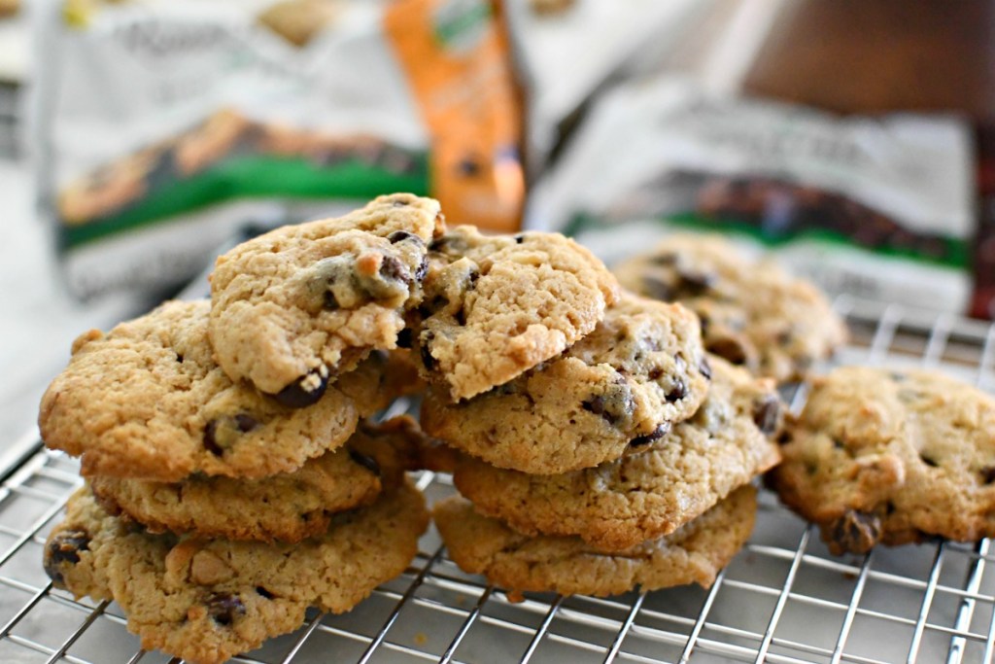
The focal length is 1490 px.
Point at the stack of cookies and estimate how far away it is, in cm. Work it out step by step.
Position in the image: (582, 421)
Endpoints: (429, 254), (716, 571)
Span in the image = √((716 − 429)² + (571 − 254)²) = 428 px
Actual span ≈ 9.6 cm
Depth = focal length × actual span ÷ span in the image = 1490 × 9.6 ÷ 428 = 33.4 cm
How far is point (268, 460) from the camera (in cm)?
31.3
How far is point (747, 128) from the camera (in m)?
0.597
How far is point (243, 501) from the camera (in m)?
0.328
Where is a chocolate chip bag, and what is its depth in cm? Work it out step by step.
Position in the image: (777, 186)
Endpoints: (563, 158), (977, 222)
Span in the image = √((977 − 563)² + (222 − 158)²) = 419 px
Actual span ≈ 15.9 cm
Depth = focal length × actual span ÷ span in the image = 1490 × 15.9 ÷ 419 = 56.5 cm
